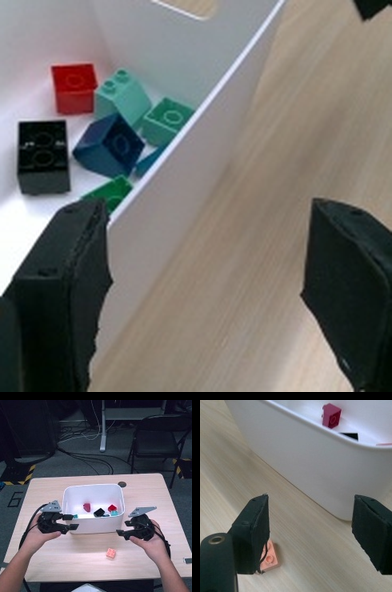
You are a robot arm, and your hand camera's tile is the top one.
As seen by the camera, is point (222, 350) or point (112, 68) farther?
point (112, 68)

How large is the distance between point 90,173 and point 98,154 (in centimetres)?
2.2

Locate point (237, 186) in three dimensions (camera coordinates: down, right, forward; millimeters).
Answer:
(-7, 29, 334)

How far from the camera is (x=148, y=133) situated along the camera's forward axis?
32.6 centimetres

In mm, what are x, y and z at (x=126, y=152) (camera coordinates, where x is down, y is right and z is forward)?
(-29, -47, 313)

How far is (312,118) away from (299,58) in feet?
0.25

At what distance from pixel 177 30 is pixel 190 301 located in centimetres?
17.6

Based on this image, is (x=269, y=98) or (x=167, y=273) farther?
(x=269, y=98)

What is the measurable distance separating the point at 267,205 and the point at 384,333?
255 mm

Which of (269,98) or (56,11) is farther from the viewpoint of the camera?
(269,98)

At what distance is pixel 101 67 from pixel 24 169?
4.74 inches

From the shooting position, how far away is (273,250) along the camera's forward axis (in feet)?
1.01

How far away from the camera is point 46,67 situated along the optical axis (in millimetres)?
353

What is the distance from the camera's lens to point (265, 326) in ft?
0.90

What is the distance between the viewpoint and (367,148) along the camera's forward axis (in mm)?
376

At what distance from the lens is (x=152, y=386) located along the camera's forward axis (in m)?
0.24

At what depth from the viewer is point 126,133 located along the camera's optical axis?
317 mm

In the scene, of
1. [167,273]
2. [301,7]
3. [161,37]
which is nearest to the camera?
[167,273]

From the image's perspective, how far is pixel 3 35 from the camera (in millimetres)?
307

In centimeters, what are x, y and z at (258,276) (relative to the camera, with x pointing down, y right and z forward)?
(5.1, 3.9, 29.4)

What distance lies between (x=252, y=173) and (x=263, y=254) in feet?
0.22

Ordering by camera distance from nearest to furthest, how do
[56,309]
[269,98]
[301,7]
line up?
1. [56,309]
2. [269,98]
3. [301,7]

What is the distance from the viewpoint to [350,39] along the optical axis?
46.2cm
